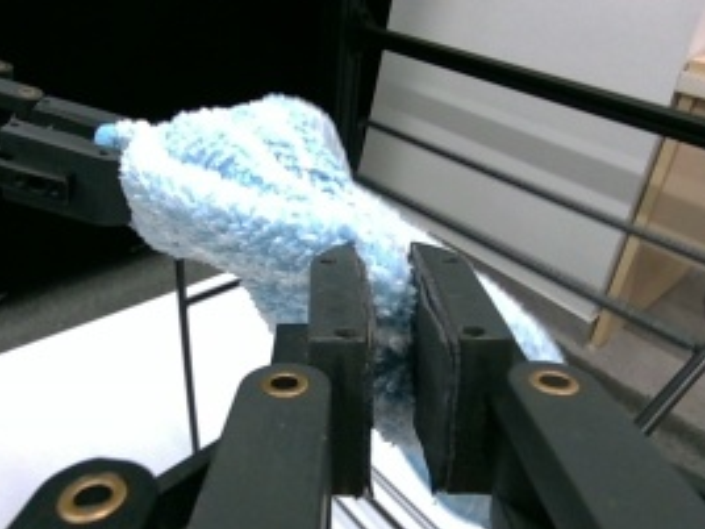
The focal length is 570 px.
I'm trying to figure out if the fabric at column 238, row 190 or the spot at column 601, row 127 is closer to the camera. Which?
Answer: The fabric at column 238, row 190
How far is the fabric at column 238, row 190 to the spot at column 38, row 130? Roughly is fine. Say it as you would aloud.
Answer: Seven centimetres
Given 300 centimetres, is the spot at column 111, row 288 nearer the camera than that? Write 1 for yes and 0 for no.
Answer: 1
